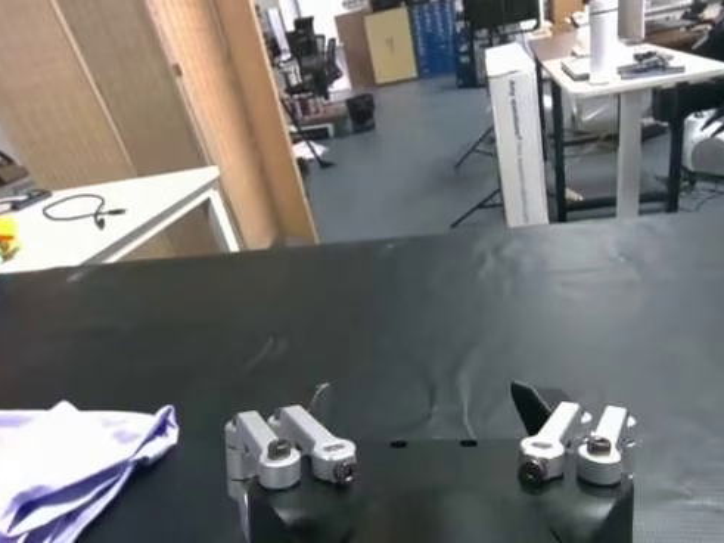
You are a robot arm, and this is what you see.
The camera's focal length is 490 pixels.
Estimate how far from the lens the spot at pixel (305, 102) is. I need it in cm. 605.9 cm
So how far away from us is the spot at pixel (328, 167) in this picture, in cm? 433.4 cm
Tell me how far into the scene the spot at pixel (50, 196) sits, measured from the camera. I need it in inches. 60.1 in
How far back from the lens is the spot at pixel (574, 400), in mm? 354 mm
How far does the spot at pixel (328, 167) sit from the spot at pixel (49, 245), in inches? 133.5 in
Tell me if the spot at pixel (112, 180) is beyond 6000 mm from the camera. No
